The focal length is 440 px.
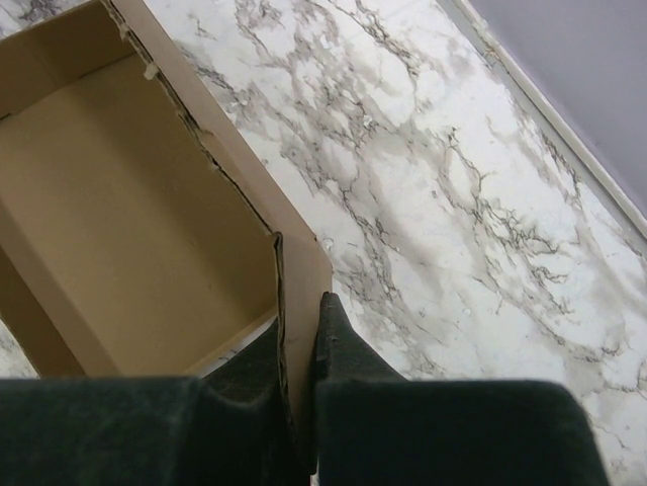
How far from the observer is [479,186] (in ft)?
1.315

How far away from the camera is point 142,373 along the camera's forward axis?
0.321 metres

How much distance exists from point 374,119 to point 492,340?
0.724 feet

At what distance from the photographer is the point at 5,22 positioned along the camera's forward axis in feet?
1.214

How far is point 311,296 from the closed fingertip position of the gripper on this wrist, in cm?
2.9

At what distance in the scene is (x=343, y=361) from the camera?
85 mm

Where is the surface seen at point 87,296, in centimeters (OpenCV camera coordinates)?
(-17.4, 3.9, 32.5)

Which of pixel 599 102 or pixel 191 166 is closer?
pixel 191 166

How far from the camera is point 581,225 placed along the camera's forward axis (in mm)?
408

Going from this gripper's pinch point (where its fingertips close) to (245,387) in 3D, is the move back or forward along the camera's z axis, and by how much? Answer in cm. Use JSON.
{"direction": "back", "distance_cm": 7.7}

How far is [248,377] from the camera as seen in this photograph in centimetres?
7.7

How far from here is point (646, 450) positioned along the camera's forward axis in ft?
1.202

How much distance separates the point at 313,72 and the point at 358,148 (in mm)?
83

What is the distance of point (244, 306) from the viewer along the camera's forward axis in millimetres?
341

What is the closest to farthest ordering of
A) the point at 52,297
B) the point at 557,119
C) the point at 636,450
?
the point at 52,297, the point at 636,450, the point at 557,119

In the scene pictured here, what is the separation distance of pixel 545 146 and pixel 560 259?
11.3 centimetres

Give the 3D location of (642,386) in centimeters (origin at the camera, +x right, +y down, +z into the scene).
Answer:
(28.5, 12.8, 37.9)

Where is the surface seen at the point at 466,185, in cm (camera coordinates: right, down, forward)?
(13.1, -5.2, 39.9)

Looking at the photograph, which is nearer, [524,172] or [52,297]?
[52,297]

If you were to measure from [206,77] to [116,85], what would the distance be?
73 mm

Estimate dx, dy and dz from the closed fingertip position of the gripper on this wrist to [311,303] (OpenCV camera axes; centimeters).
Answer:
(-0.2, -0.4, -3.2)

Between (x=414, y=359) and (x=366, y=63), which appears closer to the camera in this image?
(x=414, y=359)

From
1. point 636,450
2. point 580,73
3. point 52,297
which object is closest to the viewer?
point 52,297

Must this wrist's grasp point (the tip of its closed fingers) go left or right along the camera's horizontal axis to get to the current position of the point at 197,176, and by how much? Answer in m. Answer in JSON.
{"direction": "left", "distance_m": 0.099}

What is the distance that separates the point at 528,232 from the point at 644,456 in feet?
0.703

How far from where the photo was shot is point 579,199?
414 millimetres

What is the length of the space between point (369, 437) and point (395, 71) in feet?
1.407
